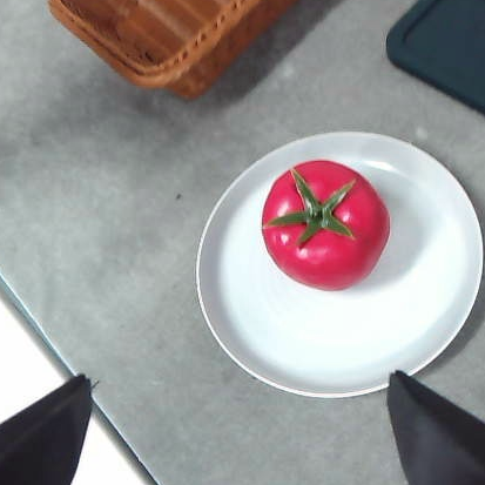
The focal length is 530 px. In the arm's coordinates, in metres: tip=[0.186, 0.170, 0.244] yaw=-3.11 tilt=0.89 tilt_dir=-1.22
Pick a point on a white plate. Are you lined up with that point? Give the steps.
White plate: pixel (309, 341)
Where the gripper would land if it went straight down: (371, 471)
Offset right in the image ~ -0.031 m
Offset up in the image ~ 0.079 m
Image right, in the arm's axes = (cos(yaw), sin(yaw)) = (cos(-3.11), sin(-3.11)) = (-1.000, -0.032)
Image up, in the arm's axes = (-sin(yaw), cos(yaw)) = (0.032, -1.000)
Move = offset right * image right + offset up * image up = -0.031 * (-1.000, -0.032) + 0.079 * (0.032, -1.000) = (0.034, -0.078) m
New position = tip + move = (0.186, 0.170) + (0.034, -0.078) = (0.220, 0.092) m
Length of the move = sqrt(0.034**2 + (-0.078)**2) = 0.085 m
Lined up (within 0.02 m)? 0.085 >= 0.02, so no
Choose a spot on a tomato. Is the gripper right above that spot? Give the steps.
Tomato: pixel (325, 217)
Where the gripper would land if it went straight down: (371, 471)
Offset right in the image ~ -0.003 m
Offset up in the image ~ 0.130 m
Image right, in the arm's axes = (cos(yaw), sin(yaw)) = (cos(-3.11), sin(-3.11)) = (-1.000, -0.032)
Image up, in the arm's axes = (-sin(yaw), cos(yaw)) = (0.032, -1.000)
Move = offset right * image right + offset up * image up = -0.003 * (-1.000, -0.032) + 0.130 * (0.032, -1.000) = (0.007, -0.130) m
New position = tip + move = (0.186, 0.170) + (0.007, -0.130) = (0.193, 0.040) m
Length of the move = sqrt(0.007**2 + (-0.130)**2) = 0.130 m
Lined up (within 0.02 m)? 0.130 >= 0.02, so no
